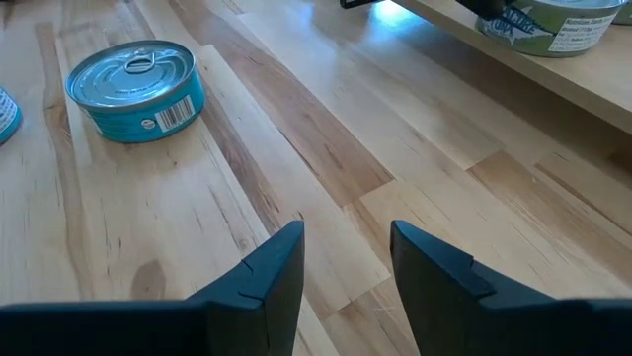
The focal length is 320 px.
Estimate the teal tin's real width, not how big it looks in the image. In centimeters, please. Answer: 7.6 cm
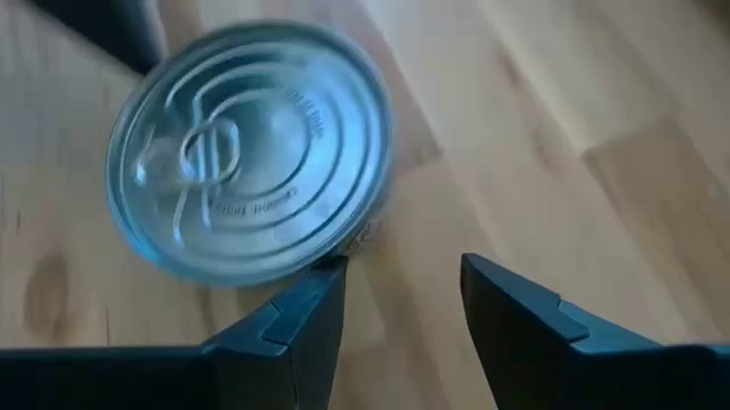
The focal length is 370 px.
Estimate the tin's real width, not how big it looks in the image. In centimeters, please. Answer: 8.6 cm
